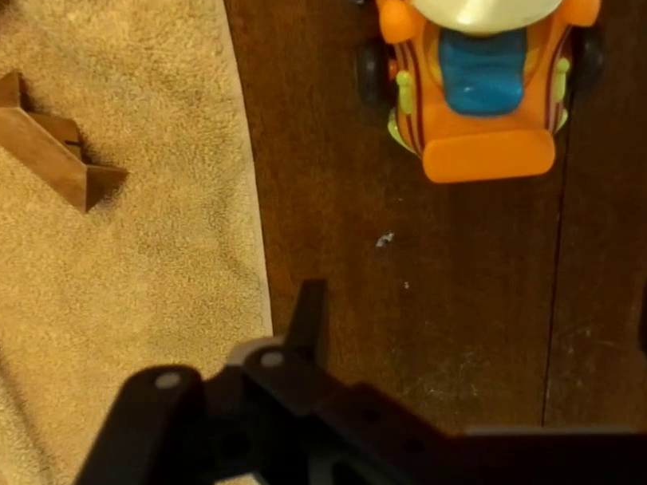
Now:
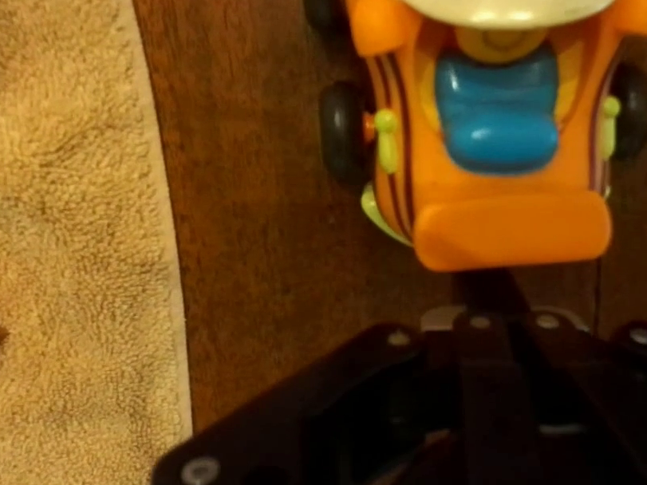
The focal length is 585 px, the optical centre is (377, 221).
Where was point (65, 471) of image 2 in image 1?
[175, 270]
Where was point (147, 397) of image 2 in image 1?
[230, 218]
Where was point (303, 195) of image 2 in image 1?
[339, 67]
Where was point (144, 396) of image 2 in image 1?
[228, 217]
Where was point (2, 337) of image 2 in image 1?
[125, 176]
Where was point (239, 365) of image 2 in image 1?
[296, 196]
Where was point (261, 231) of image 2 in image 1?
[308, 96]
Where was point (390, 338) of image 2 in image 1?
on the gripper
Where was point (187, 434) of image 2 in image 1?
[259, 245]
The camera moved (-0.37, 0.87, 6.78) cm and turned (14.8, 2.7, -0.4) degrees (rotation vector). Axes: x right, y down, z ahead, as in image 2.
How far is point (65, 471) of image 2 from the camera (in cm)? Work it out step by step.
In image 1: (175, 270)
Lens distortion: small
Corrected for the turn = (175, 270) rotated by (-14.8, -2.7, 0.4) degrees = (130, 430)
Parallax in x = 130 − 65 = 65 px
Pixels from centre = 130 − 377 = -247 px
Depth = (focal length × move right − pixels from centre × move ahead) ÷ parallax = (585 × (-0.37) − (-247) × 6.78) ÷ 65 = (-216.45 − (-1674.66)) ÷ 65 = 1458.21 ÷ 65 = 22.4 cm
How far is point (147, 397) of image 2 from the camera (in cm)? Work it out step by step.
In image 1: (230, 218)
Lens distortion: small
Corrected for the turn = (230, 218) rotated by (-14.8, -2.7, 0.4) degrees = (194, 372)
Parallax in x = 194 − 147 = 47 px
Pixels from centre = 194 − 377 = -183 px
Depth = (focal length × move right − pixels from centre × move ahead) ÷ parallax = (585 × (-0.37) − (-183) × 6.78) ÷ 47 = (-216.45 − (-1240.74)) ÷ 47 = 1024.29 ÷ 47 = 21.8 cm
